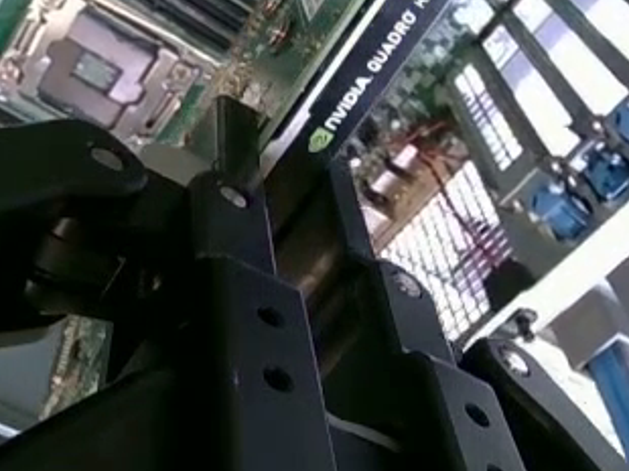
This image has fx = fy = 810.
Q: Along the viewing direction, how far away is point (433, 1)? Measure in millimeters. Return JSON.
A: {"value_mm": 127}
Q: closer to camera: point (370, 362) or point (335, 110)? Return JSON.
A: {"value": "point (370, 362)"}
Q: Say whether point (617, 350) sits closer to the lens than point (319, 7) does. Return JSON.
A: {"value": false}
